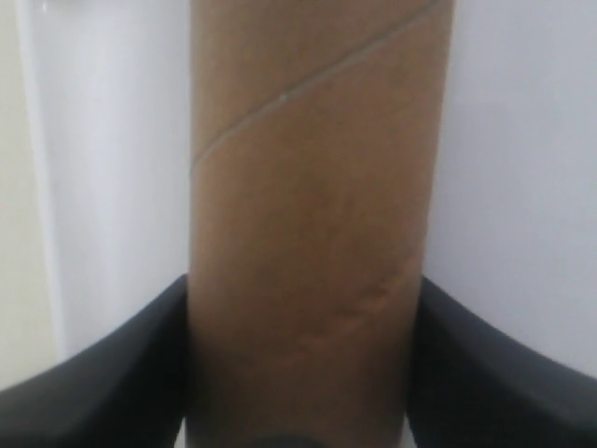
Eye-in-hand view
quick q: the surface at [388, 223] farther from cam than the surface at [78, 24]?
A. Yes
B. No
B
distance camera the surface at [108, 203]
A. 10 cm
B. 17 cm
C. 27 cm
B
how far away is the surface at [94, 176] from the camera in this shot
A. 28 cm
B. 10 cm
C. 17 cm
C
